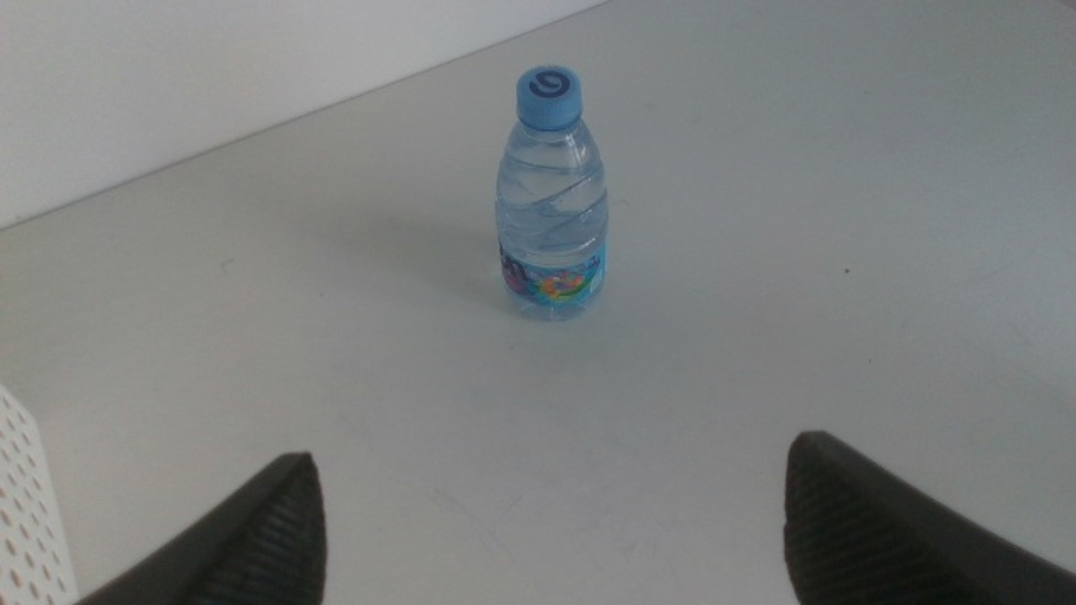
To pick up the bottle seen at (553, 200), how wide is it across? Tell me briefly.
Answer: roughly 6.1cm
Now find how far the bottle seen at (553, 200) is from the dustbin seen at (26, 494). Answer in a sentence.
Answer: My estimate is 31.3cm.
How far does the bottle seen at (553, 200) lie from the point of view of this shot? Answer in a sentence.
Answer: I'd estimate 40.4cm.
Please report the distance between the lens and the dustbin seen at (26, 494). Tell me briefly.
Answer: About 39.3cm from the camera.
